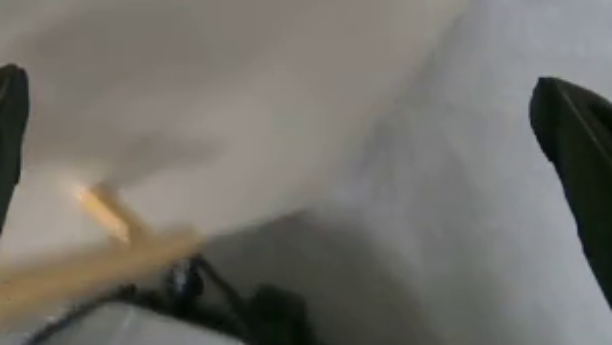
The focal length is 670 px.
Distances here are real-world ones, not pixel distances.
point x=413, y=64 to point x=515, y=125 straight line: 12 centimetres
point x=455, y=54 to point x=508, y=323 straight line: 29 centimetres
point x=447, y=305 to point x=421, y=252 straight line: 6 centimetres
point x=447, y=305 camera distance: 76 centimetres
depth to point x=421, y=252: 76 centimetres
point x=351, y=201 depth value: 77 centimetres
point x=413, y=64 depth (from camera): 73 centimetres
